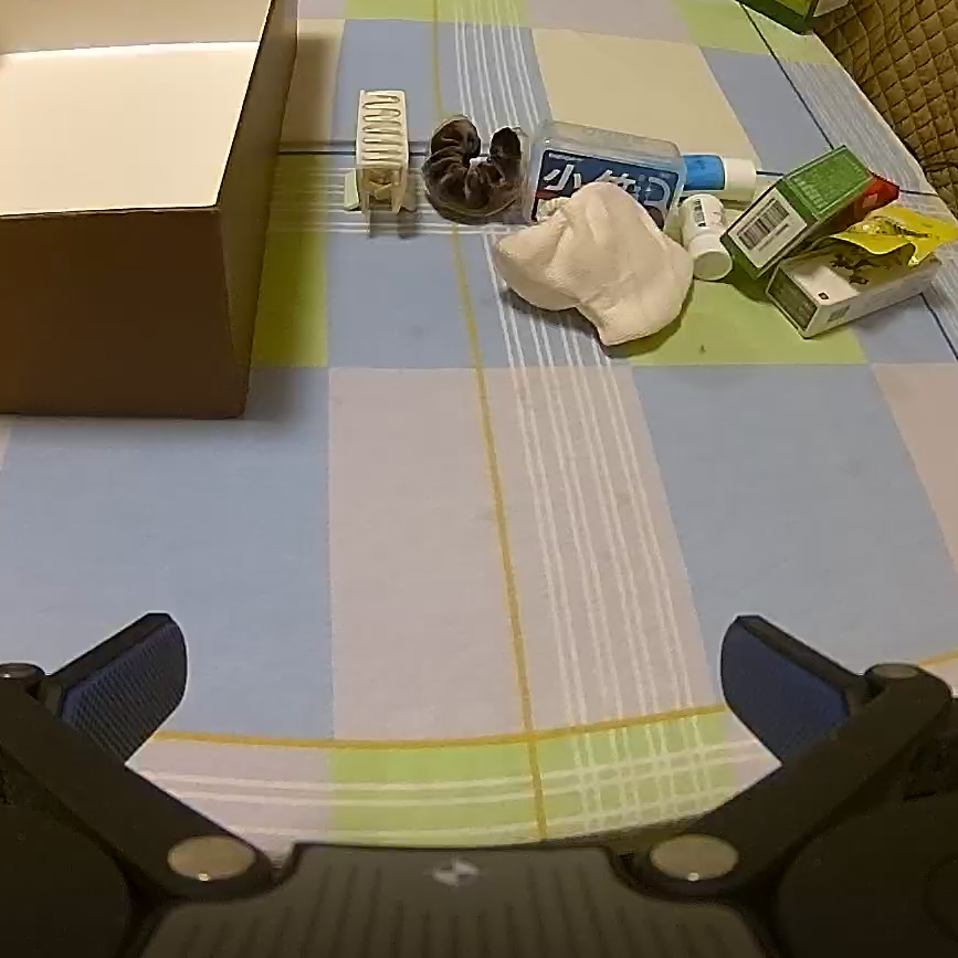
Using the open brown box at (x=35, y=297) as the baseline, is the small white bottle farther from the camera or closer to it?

Farther

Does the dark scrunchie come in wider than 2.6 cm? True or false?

True

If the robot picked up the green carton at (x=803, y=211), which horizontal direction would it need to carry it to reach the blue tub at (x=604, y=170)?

Left

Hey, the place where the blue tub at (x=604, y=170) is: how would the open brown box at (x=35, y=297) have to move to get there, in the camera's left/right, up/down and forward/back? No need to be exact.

24 cm to the right, 9 cm up, 14 cm forward

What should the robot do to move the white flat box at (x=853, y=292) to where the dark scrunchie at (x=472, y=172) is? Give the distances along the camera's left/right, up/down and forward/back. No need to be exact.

21 cm to the left, 6 cm up, 2 cm forward

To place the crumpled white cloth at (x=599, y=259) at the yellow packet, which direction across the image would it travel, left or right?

Right

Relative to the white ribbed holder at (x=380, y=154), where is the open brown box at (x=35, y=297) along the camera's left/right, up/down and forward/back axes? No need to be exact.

12 cm to the left, 9 cm down, 13 cm back

